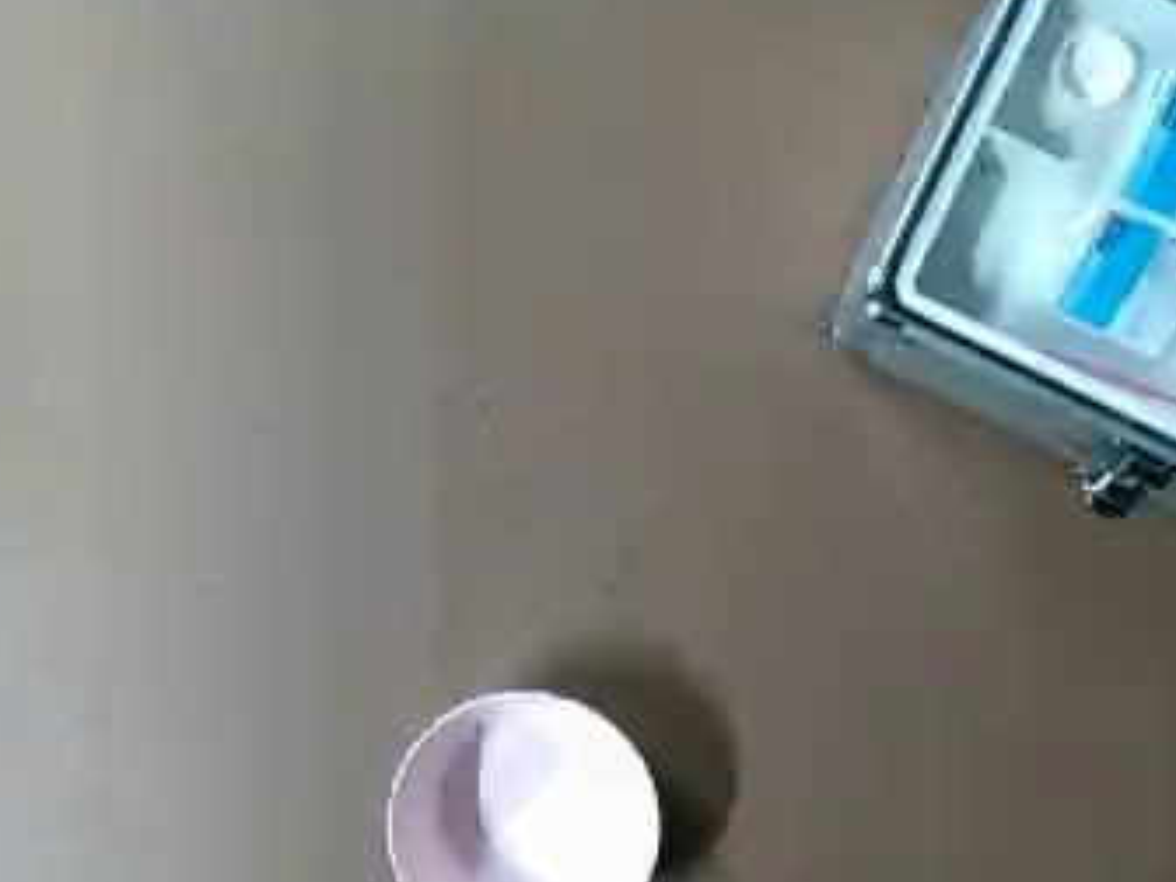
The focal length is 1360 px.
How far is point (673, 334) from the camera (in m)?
0.615
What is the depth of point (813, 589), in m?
0.624
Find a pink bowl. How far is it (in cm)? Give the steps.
Pixel: (523, 803)
Edge pixels: (386, 826), (659, 826)
Size in the image = 659 - 386 = 273 px
True size ~ 12.2 cm
Depth = focal length * true size / size in the image = 1360 * 12.2 / 273 = 60.8 cm
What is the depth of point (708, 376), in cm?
61.6
